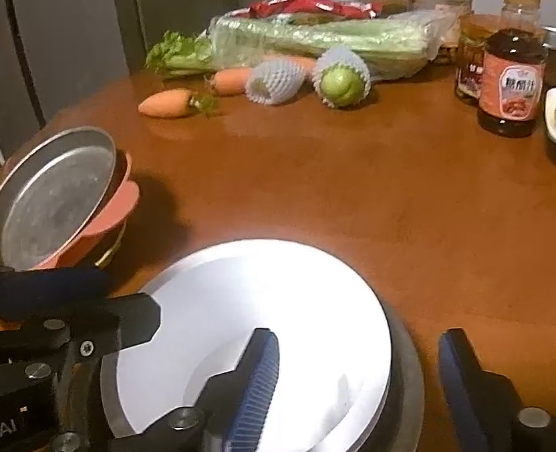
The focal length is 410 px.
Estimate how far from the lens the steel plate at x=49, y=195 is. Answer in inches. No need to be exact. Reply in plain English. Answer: That's 12 inches.
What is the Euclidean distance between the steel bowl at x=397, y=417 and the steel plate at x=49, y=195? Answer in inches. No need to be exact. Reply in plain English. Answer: Around 12 inches, point to point.
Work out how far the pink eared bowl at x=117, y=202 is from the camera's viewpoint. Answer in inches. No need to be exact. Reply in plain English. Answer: About 10 inches from the camera.
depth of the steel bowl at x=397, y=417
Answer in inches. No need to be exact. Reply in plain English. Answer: About 5 inches.
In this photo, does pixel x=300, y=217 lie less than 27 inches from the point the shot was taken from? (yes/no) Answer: Yes.
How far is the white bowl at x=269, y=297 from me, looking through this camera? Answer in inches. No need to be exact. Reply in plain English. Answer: It's about 7 inches away.
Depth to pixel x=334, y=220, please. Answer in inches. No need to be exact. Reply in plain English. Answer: 11 inches or so.
